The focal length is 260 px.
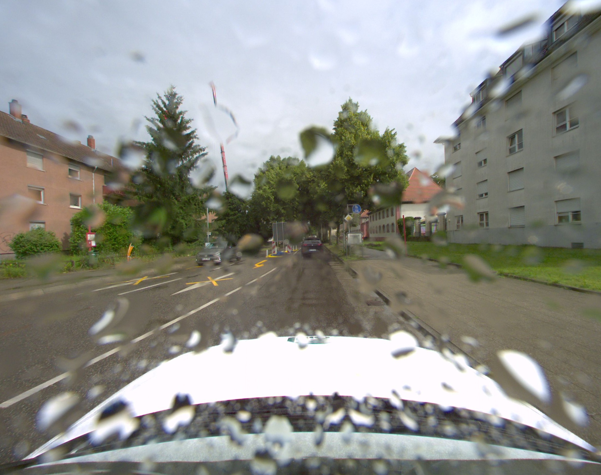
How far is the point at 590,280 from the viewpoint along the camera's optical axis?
600 cm

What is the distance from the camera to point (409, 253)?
16833mm

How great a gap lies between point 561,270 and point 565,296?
3106 millimetres

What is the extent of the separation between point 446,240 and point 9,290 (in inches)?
1332

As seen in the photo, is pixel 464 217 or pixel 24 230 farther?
pixel 464 217

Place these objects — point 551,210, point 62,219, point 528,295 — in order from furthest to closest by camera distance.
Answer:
1. point 62,219
2. point 551,210
3. point 528,295

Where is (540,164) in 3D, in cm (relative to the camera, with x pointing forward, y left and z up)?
(1664, -1572, 471)

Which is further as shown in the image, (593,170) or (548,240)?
(548,240)

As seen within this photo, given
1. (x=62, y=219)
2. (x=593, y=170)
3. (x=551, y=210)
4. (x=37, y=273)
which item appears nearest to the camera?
(x=37, y=273)

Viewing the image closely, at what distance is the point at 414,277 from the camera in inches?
339

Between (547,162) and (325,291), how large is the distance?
60.9 ft

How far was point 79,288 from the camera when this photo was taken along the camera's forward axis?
29.4 ft

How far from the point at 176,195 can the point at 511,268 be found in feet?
96.1

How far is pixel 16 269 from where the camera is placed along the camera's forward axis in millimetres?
11736

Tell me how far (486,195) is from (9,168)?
37.8m

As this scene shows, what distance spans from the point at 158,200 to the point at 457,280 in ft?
84.1

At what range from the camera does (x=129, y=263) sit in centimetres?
1658

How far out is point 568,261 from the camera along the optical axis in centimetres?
896

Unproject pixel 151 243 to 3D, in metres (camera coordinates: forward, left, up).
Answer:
(27.26, 15.57, -0.59)

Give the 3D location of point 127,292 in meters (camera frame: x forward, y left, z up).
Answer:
(7.50, 4.96, -1.57)

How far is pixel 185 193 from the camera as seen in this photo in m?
28.5

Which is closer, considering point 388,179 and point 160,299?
point 160,299

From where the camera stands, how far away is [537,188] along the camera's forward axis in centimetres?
1693
